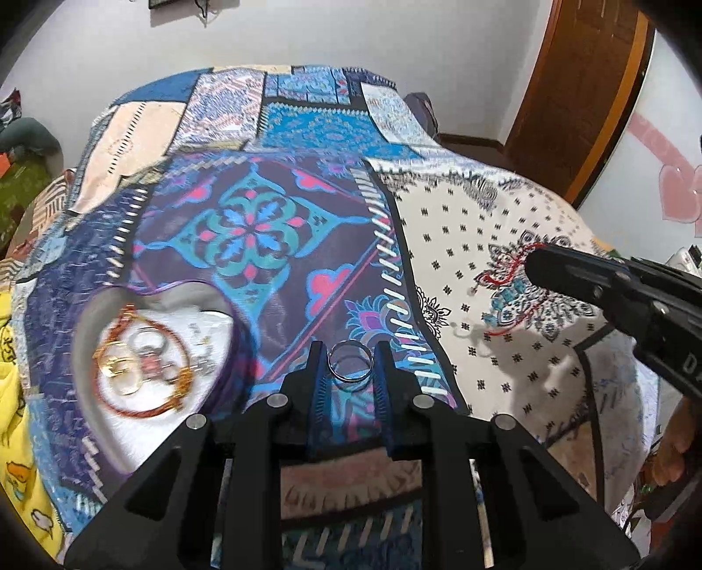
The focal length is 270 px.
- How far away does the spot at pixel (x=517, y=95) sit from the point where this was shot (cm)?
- Around 132.0 centimetres.
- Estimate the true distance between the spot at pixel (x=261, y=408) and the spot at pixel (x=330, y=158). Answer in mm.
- Around 221 millimetres.
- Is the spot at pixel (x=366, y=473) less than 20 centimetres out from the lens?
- Yes.
